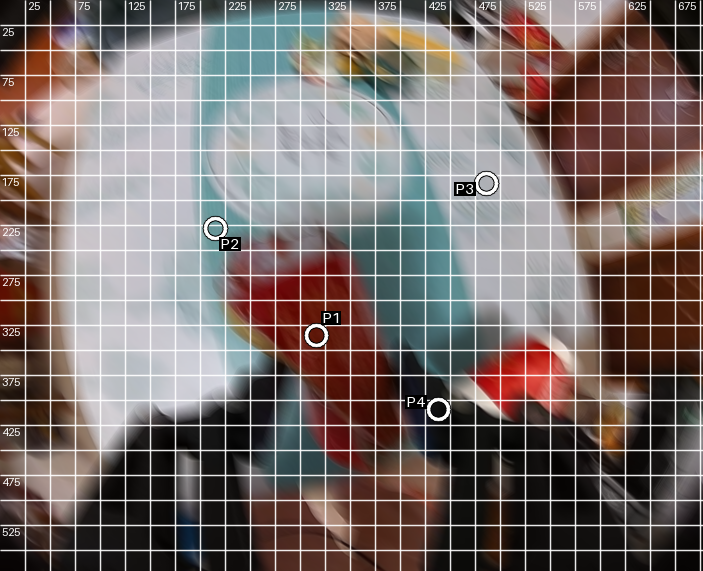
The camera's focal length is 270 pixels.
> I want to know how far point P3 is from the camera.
29.0 cm
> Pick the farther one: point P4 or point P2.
point P2
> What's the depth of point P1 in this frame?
9.3 cm
